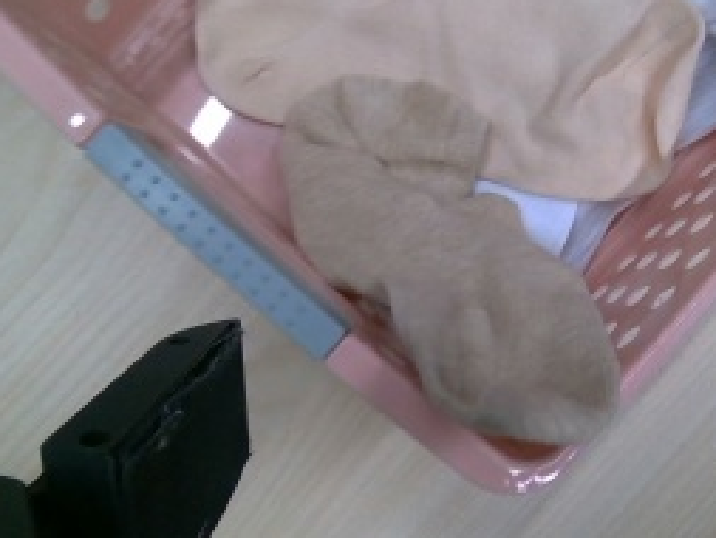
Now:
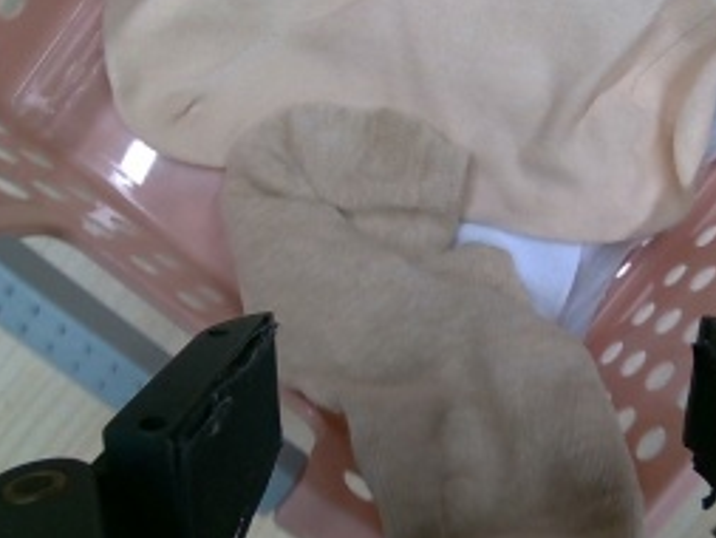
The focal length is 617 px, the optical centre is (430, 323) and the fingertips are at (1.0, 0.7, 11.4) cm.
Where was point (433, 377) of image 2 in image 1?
[451, 291]
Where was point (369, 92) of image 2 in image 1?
[408, 68]
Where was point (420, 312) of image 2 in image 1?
[443, 240]
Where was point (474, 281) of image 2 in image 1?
[488, 220]
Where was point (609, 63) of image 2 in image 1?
[605, 53]
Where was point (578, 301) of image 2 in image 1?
[573, 252]
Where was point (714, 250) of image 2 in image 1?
[686, 207]
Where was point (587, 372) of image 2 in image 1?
[578, 287]
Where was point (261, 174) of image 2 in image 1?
[316, 127]
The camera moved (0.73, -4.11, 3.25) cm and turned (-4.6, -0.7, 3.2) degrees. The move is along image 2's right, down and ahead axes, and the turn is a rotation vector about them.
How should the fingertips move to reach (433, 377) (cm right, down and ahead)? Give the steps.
In image 1: (451, 291)
Lens distortion: small
Without the rotation = (451, 291) rotated by (4.6, 0.7, -3.2) degrees = (456, 240)
Shift in y = 240 - 377 = -137 px
Pixels from centre = 240 - 323 = -83 px
Depth = (focal length * move down - pixels from centre * move ahead) / shift = (617 * (-4.11) - (-83) * 3.25) / (-137) = (-2535.87 - (-269.75)) / (-137) = -2266.12 / (-137) = 16.5 cm
Right of the camera = (x - centre x) * depth / focal length = (433 - 430) * 16.5 / 617 = 0.1 cm
Down from the camera = (y - centre y) * depth / focal length = (377 - 323) * 16.5 / 617 = 1.4 cm
From the fingertips = (right, down, depth) - fingertips = (0.1, 1.4, 16.5) - (1.0, 0.7, 11.4) = (-0.9, 0.7, 5.1) cm
Between the fingers? no
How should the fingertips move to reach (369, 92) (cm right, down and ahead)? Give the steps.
In image 1: (408, 68)
Lens distortion: small
Without the rotation = (408, 68) rotated by (4.6, 0.7, -3.2) degrees = (399, 10)
Shift in y = 10 - 92 = -82 px
Pixels from centre = 10 - 323 = -313 px
Depth = (focal length * move down - pixels from centre * move ahead) / shift = (617 * (-4.11) - (-313) * 3.25) / (-82) = (-2535.87 - (-1017.25)) / (-82) = -1518.62 / (-82) = 18.5 cm
Right of the camera = (x - centre x) * depth / focal length = (369 - 430) * 18.5 / 617 = -1.8 cm
Down from the camera = (y - centre y) * depth / focal length = (92 - 323) * 18.5 / 617 = -6.9 cm
From the fingertips = (right, down, depth) - fingertips = (-1.8, -6.9, 18.5) - (1.0, 0.7, 11.4) = (-2.8, -7.6, 7.1) cm
Between the fingers? no
